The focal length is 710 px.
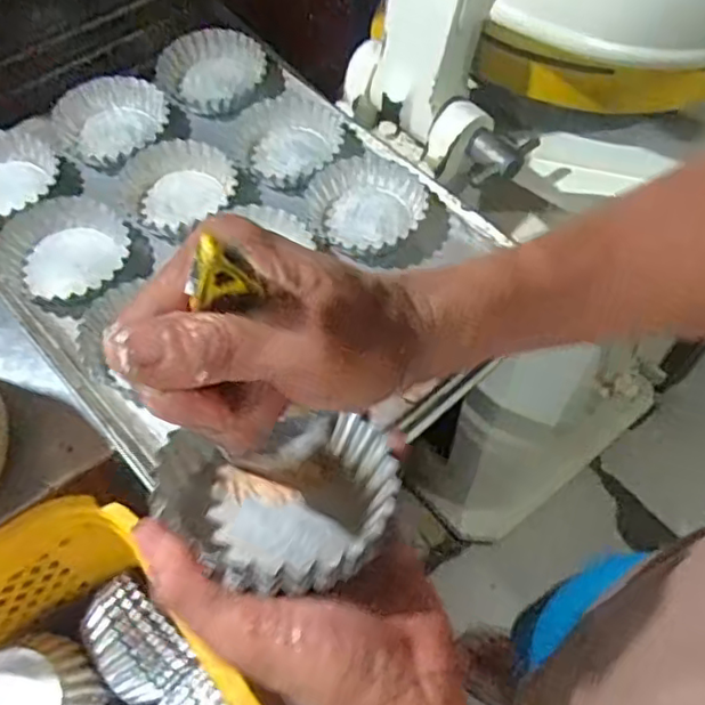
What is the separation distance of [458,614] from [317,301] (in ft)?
3.70

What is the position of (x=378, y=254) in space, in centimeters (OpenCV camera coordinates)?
(2.1, -7.9, 57.7)

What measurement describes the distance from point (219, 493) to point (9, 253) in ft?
1.24

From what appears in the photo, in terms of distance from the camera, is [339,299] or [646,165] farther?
[646,165]

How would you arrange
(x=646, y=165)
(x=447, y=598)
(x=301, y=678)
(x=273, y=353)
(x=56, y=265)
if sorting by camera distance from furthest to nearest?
(x=447, y=598) > (x=646, y=165) > (x=56, y=265) > (x=301, y=678) > (x=273, y=353)

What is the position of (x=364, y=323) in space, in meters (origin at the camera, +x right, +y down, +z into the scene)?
(0.004, -0.009, 0.232)

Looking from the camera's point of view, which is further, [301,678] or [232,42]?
[232,42]

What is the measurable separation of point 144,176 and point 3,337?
0.19 metres

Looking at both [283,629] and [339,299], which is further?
[283,629]

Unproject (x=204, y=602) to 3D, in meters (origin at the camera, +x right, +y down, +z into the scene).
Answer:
(-0.054, 0.091, 0.260)

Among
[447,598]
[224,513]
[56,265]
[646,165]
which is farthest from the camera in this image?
[447,598]

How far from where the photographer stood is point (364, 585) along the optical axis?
0.999ft

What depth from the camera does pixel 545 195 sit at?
701mm

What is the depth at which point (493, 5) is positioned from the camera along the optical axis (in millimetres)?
563

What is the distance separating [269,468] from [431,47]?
0.43m

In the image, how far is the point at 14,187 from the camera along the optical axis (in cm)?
63.2

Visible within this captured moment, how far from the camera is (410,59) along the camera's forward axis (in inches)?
24.27

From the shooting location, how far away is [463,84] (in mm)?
639

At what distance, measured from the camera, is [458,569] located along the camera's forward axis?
1263mm

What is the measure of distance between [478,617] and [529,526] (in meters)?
0.19

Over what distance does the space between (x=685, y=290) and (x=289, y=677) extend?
21.6cm

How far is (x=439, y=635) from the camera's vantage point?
0.29 m

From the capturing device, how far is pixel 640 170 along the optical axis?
68.0cm
